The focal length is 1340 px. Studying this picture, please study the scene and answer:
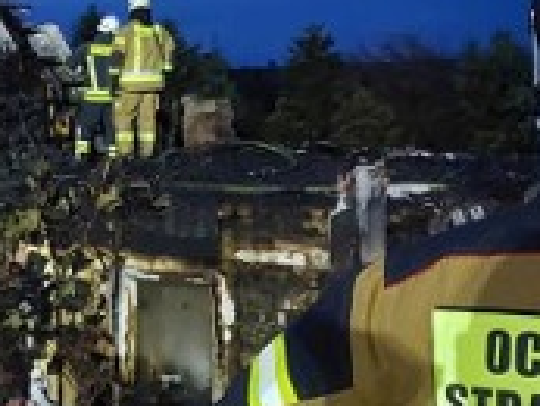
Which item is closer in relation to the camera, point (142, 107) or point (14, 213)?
point (14, 213)

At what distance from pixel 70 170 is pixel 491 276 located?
779 centimetres

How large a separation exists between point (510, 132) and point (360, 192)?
1406 centimetres

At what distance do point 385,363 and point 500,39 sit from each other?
71.8 feet

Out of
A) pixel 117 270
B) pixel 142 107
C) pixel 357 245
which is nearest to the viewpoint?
pixel 117 270

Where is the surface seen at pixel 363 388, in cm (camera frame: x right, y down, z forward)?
(13, 26, 194)

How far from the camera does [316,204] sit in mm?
9161

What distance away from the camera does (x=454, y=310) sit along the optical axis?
1.86 m

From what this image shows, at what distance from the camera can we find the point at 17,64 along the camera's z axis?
14642 mm

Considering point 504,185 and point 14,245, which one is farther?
point 504,185

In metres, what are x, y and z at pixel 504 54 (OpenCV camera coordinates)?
(3.72, -2.41, 22.65)

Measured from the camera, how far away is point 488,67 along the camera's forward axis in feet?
74.1

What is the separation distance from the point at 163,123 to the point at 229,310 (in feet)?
19.1

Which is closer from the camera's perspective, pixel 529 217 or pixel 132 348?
pixel 529 217

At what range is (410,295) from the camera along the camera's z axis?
6.22 feet

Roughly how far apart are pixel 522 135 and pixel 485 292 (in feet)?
65.9

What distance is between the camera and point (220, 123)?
14.1m

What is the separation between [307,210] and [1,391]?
3.20 metres

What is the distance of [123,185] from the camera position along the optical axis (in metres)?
6.27

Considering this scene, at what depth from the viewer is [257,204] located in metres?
9.36

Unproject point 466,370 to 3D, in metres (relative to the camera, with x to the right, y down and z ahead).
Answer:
(0.26, 0.22, 1.85)

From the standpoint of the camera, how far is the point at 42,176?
6.36m

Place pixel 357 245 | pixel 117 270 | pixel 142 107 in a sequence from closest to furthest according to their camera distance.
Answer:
pixel 117 270 < pixel 357 245 < pixel 142 107
